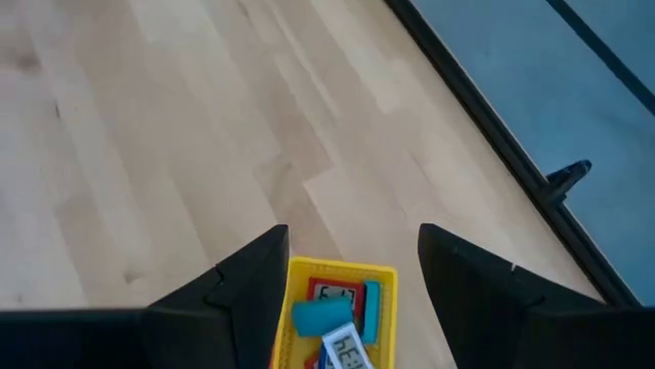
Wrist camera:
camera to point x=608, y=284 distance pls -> ~37.7 cm
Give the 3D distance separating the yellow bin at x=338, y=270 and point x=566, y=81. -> ~158.8 cm
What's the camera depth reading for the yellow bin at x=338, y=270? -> ~34.7 cm
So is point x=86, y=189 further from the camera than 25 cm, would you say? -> Yes
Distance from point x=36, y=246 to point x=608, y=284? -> ~66.9 cm
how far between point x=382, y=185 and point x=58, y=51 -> ~48.5 cm
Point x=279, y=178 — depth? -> ~42.0 cm
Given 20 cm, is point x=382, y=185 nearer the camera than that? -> No
